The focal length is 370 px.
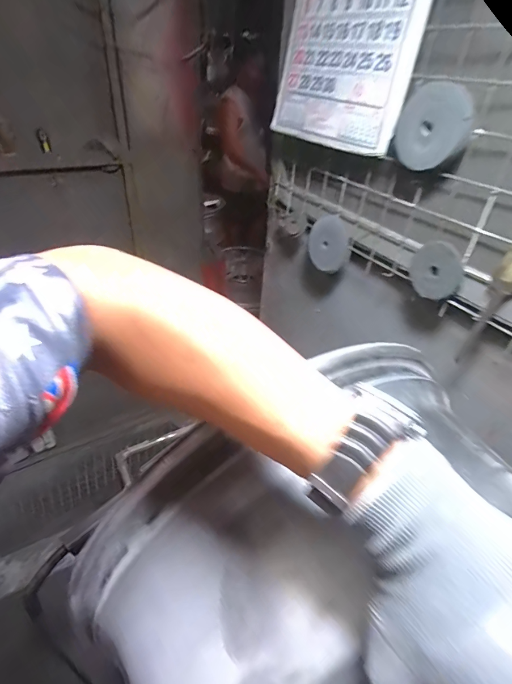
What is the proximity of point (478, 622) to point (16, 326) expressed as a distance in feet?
0.808

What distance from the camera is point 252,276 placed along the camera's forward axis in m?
1.861

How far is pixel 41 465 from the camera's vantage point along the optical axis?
1.475 m

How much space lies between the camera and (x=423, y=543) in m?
0.171

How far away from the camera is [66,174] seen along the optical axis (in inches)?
44.63

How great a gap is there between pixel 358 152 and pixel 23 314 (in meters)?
0.589

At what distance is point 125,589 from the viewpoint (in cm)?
30.1

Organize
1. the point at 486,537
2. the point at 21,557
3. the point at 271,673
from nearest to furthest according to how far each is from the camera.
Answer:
the point at 486,537 → the point at 271,673 → the point at 21,557

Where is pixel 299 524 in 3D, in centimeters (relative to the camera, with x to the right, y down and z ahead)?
(3.3, 13.6, 27.3)

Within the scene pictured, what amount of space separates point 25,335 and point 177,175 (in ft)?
4.261

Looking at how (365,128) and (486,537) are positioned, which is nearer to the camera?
(486,537)

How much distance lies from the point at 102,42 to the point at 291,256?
762mm

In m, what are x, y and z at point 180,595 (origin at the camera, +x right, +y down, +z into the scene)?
(-0.058, 0.194, 0.278)

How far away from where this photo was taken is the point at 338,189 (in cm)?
71.1

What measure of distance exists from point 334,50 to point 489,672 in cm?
75.1

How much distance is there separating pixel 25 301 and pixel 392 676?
0.832 ft

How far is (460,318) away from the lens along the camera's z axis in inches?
23.61

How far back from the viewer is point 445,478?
189 mm

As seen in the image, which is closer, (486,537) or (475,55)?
(486,537)

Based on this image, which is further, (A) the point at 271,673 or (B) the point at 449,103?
(B) the point at 449,103

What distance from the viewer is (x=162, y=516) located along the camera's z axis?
297 millimetres

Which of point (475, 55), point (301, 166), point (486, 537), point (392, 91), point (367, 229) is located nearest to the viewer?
point (486, 537)

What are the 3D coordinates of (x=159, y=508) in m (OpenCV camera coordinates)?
(-0.079, 0.136, 0.299)
